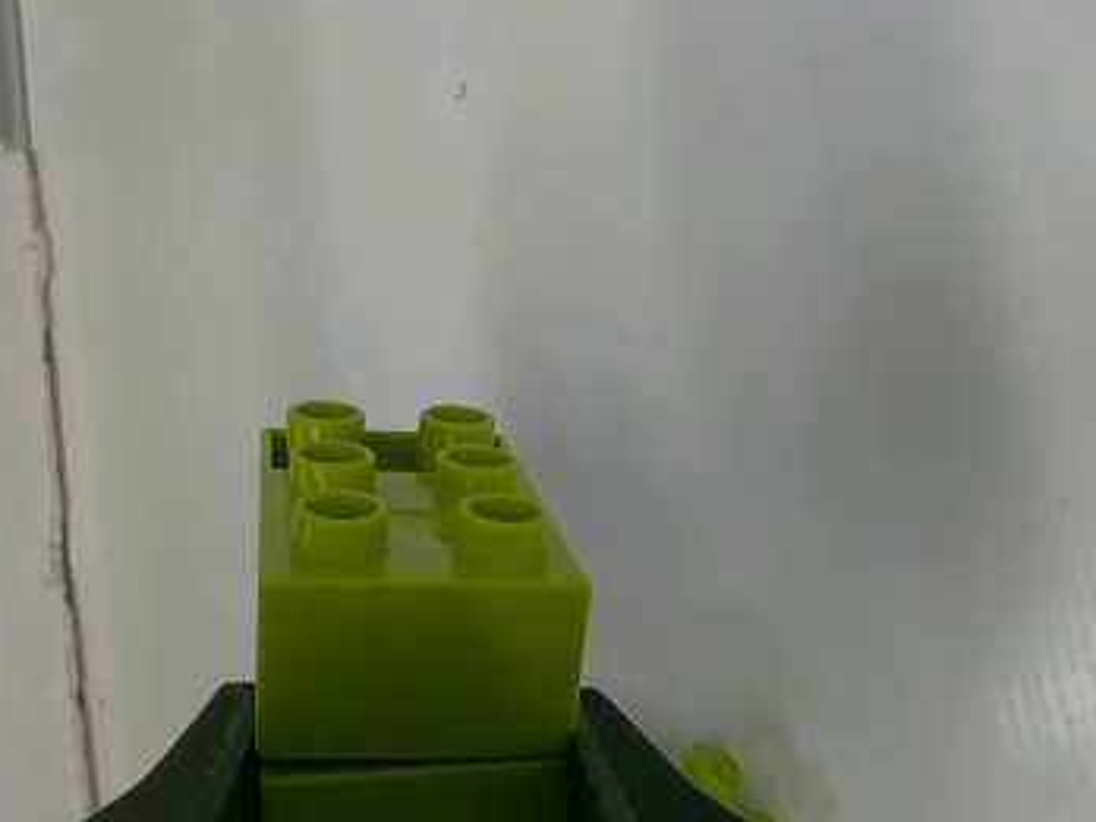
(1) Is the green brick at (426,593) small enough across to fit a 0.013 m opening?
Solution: No
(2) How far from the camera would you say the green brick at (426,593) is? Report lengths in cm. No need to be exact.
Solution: Approximately 12 cm
